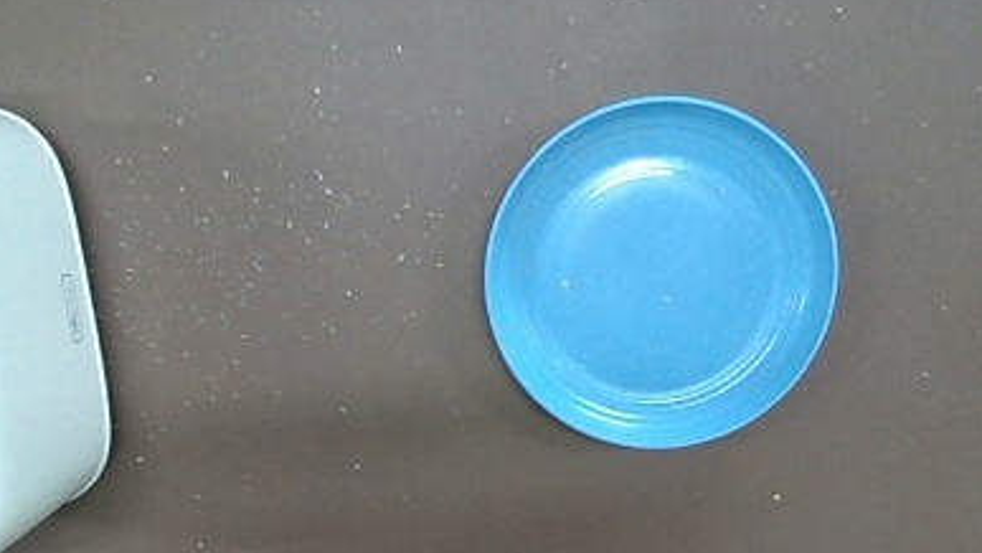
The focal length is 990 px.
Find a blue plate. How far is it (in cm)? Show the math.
Location: (661, 272)
Edges: (485, 272), (836, 272)
Size in the image = 836 - 485 = 351 px
Real size ≈ 19.7 cm
Distance from the camera = focal length · real size / size in the image = 990 · 19.7 / 351 = 55.6 cm
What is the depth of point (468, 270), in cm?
57.3
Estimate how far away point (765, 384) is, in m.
0.565
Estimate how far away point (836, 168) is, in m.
0.564
